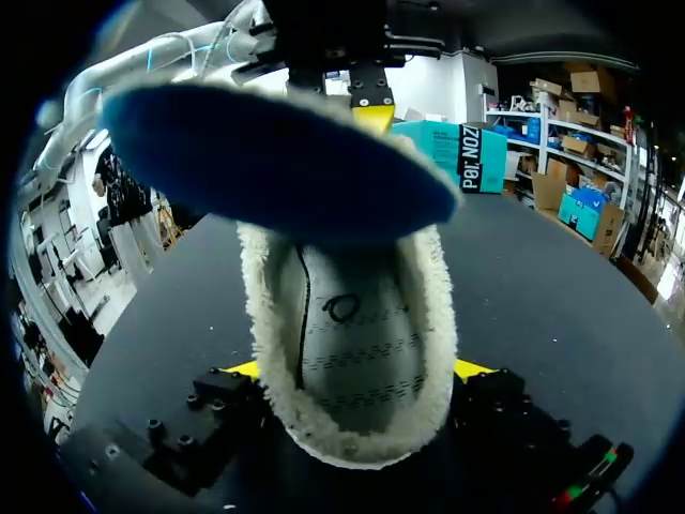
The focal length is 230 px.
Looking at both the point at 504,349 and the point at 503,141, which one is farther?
the point at 503,141

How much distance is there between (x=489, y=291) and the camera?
155 millimetres

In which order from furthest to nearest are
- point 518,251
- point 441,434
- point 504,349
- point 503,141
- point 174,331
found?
point 503,141
point 518,251
point 174,331
point 504,349
point 441,434

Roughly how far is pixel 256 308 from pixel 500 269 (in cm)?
20.1

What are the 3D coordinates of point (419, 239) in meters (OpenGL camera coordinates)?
(0.025, 0.014, -0.088)

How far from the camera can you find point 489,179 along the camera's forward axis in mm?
402

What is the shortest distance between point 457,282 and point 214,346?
18.8cm

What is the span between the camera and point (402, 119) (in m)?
2.643

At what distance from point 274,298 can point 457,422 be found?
0.087 metres

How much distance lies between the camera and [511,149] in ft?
6.983

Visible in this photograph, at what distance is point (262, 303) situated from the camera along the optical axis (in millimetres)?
77

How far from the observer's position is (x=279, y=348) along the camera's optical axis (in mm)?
70

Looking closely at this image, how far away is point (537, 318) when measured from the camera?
0.410 feet

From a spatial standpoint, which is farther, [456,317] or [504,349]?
[456,317]

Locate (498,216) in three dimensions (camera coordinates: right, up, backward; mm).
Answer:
(225, 91, -300)

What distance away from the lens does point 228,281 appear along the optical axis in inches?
7.44

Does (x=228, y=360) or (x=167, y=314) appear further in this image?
(x=167, y=314)

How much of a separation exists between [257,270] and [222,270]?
0.164m

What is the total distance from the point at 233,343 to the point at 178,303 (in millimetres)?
98

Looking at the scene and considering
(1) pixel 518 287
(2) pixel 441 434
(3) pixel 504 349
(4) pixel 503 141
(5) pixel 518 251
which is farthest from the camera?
(4) pixel 503 141

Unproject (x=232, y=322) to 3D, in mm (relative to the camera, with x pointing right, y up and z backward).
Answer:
(-91, -36, -143)

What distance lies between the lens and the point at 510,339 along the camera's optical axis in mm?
115

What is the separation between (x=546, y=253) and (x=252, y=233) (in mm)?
300
